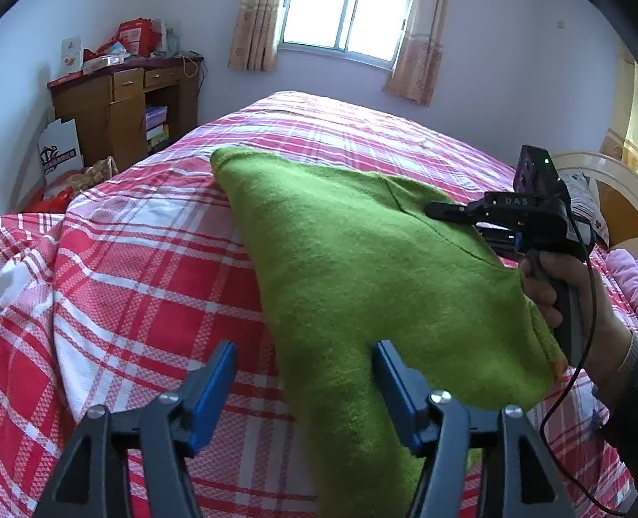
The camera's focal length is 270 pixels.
Question: Report the point-to-point distance between the surface at (120, 332) and the surface at (299, 56).
A. 89.0 inches
B. 191.1 inches
Answer: A.

Question: Which sits in front relative to the camera, the surface at (254, 176) or the surface at (378, 189)?
A. the surface at (378, 189)
B. the surface at (254, 176)
Answer: B.

Question: How far away does the surface at (328, 223) sit from the point where this was shot?
A. 1.8 inches
B. 5.9 inches
C. 3.3 inches
Answer: B.

Question: From this vantage point, how far off is the surface at (120, 332)?
A. 1.1 inches
B. 4.8 inches
C. 2.3 inches
D. 9.9 inches
Answer: B.

Question: The surface at (323, 105) is how far from the camera?
A. 20.5 inches
B. 37.2 inches
Answer: B.

Question: Okay, the surface at (299, 56) versus the surface at (170, 311): which one's closer to the camera?
A. the surface at (170, 311)
B. the surface at (299, 56)
Answer: A.

